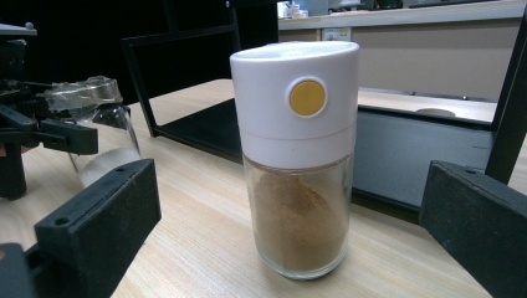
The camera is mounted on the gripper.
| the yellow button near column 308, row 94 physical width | 1.5 centimetres |
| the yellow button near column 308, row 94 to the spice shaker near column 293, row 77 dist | 1.0 centimetres |
